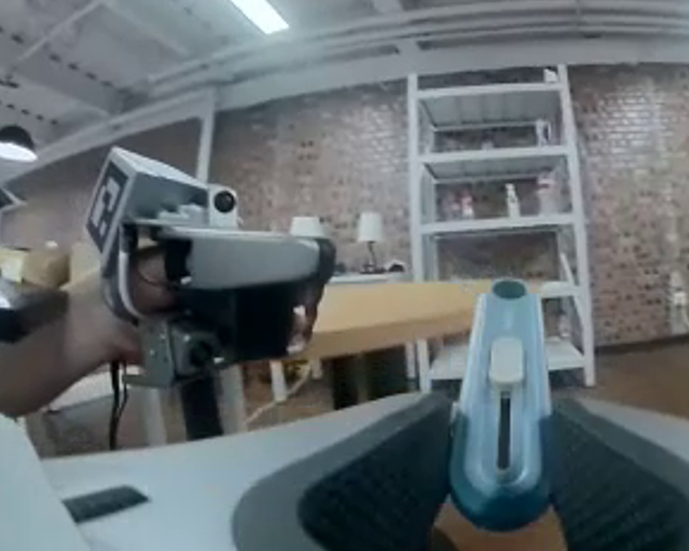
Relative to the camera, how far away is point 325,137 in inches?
113.78

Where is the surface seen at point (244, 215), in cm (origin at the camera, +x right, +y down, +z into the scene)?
(-85.8, -48.3, 322.9)

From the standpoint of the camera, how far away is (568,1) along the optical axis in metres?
1.596

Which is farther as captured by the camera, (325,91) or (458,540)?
(325,91)

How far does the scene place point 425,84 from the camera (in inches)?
101.84

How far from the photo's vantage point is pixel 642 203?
1.863 metres

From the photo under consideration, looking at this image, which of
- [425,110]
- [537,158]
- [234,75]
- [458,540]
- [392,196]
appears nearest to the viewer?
[458,540]

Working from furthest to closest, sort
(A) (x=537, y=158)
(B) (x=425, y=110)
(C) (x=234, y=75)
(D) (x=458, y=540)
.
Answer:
(C) (x=234, y=75) > (B) (x=425, y=110) > (A) (x=537, y=158) > (D) (x=458, y=540)

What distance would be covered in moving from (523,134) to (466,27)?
90.4cm

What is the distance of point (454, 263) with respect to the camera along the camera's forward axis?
2.494 metres

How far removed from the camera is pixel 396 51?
2.638 metres

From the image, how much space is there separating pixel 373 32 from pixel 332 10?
54.2 centimetres

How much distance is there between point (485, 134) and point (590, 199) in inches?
36.22

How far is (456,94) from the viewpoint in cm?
189.0

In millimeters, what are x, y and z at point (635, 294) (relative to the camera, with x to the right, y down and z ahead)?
(1933, 208, 1922)

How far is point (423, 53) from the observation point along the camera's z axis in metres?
2.532

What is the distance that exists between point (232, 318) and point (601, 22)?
116.49 inches

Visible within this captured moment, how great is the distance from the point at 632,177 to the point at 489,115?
116.0cm

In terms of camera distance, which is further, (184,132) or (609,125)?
(184,132)

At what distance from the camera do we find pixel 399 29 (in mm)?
2248

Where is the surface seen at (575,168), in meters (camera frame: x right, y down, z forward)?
(1.213, -0.574, 1.596)

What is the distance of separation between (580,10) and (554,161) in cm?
116.6

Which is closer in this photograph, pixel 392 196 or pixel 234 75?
pixel 392 196
